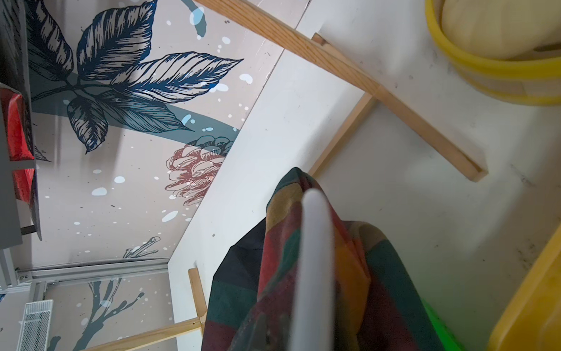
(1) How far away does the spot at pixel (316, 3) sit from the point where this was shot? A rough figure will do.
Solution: 16 in
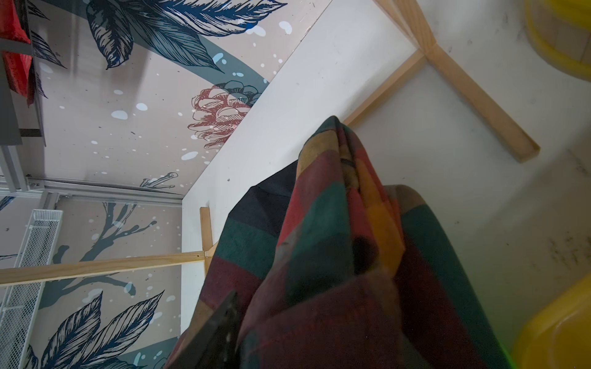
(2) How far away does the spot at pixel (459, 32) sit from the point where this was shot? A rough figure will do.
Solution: 8 in
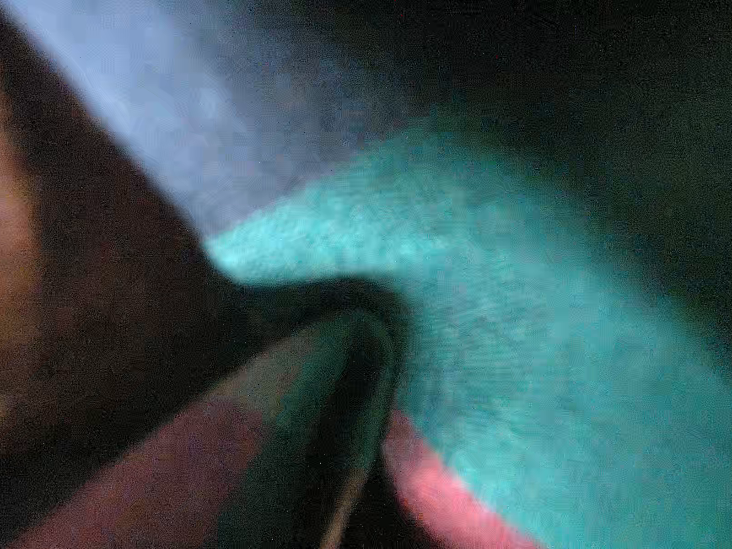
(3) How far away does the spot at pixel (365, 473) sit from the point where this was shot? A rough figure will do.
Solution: 2 in
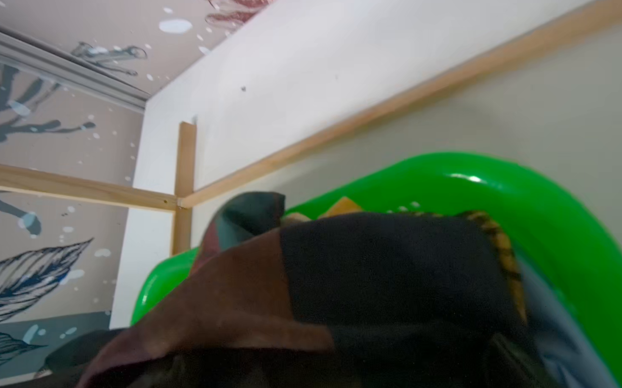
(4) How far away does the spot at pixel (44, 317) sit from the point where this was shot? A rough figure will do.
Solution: 24 in
